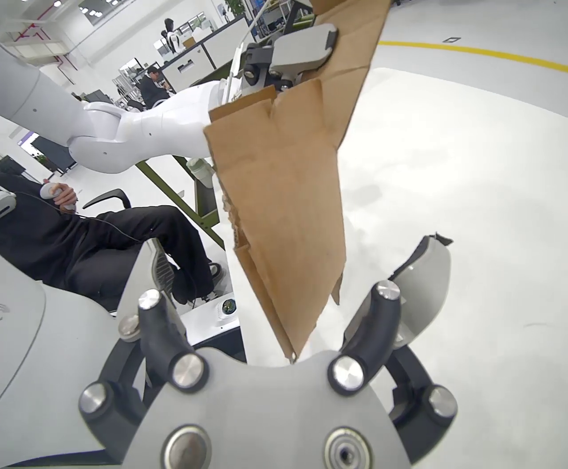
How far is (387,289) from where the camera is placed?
0.075m

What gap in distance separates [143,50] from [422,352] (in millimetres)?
6789

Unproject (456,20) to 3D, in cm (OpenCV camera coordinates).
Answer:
(199.1, -223.6, 194.4)

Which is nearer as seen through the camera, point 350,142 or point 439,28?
point 350,142

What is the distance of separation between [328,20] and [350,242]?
0.265 metres

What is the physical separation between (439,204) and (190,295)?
937 millimetres

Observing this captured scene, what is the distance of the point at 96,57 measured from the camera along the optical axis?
14.698 ft

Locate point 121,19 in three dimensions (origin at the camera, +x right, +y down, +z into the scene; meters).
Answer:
(-3.256, -4.564, 4.227)

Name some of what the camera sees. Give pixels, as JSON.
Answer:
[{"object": "carton", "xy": [284, 186]}]

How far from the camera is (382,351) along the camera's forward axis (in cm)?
6.1

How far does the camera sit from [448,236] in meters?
0.259

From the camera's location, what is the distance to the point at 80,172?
13.098 feet

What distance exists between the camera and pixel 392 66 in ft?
6.272

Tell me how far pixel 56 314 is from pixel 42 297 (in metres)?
0.025

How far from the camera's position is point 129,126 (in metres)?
0.348

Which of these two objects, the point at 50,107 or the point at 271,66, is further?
the point at 50,107

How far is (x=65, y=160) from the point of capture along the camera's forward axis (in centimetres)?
370.6

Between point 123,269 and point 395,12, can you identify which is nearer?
point 123,269
